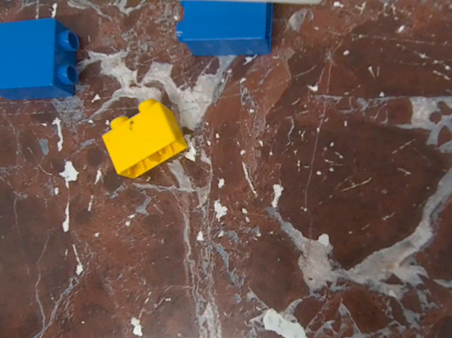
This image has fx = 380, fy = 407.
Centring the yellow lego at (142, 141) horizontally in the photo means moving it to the right.
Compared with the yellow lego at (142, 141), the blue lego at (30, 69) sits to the left in the photo.
